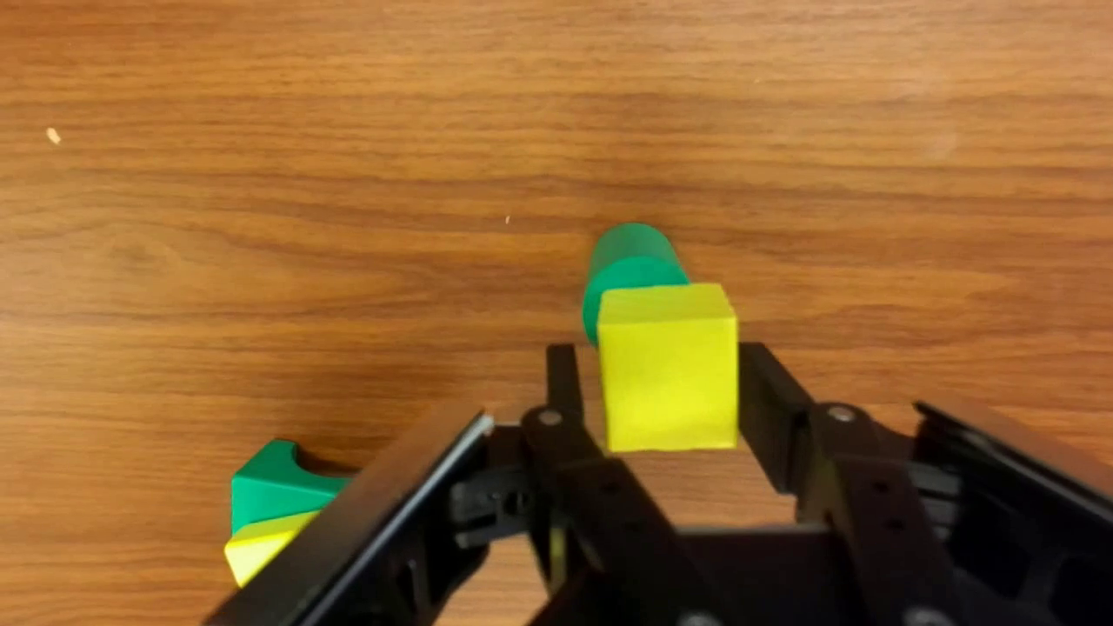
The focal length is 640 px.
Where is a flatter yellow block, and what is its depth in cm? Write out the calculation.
Location: (666, 324)
Endpoints: (666, 286), (672, 450)
Size in pixels = √((672 − 666)² + (450 − 286)²) = 164 px
Real size ≈ 3.9 cm
Distance = focal length × real size / size in pixels = 640 × 3.9 / 164 = 15.2 cm
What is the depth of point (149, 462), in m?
0.263
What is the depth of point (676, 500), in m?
0.248
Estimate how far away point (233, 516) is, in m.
0.226
